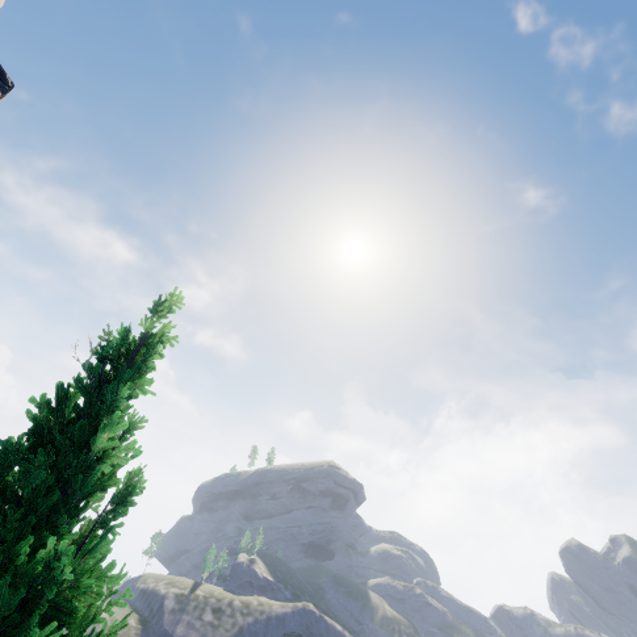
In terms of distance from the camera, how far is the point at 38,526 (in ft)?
10.6

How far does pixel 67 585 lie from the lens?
137 inches

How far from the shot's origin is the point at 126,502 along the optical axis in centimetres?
380

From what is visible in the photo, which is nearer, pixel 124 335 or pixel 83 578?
pixel 83 578

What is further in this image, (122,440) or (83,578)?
(122,440)

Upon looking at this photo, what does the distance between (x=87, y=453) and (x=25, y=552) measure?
0.96 metres

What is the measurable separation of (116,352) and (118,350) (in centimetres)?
8

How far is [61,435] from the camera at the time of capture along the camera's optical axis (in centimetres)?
381

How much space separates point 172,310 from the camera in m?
4.87

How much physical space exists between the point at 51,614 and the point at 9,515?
1.15 meters

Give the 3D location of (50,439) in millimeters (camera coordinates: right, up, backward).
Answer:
(-2470, -1079, -3881)

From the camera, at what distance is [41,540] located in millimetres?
3082

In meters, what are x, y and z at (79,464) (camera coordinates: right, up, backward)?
(-2.04, -1.20, -3.60)

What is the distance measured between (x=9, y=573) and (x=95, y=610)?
4.41 ft

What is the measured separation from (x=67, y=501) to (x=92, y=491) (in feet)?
0.62

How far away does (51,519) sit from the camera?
3.51m

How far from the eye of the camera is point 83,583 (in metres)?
3.52

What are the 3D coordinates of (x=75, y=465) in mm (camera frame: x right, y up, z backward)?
(-2183, -1281, -3792)

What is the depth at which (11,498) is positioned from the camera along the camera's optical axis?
3197mm

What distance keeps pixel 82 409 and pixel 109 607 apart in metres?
1.66
